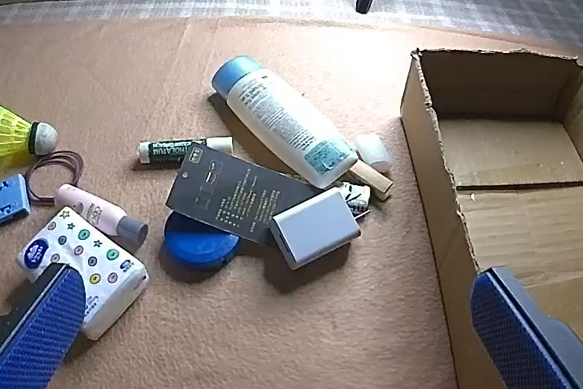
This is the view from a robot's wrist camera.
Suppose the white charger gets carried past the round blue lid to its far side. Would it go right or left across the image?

left

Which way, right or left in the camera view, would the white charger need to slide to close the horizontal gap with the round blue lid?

left

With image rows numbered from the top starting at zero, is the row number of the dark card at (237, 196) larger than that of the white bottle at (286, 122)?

yes

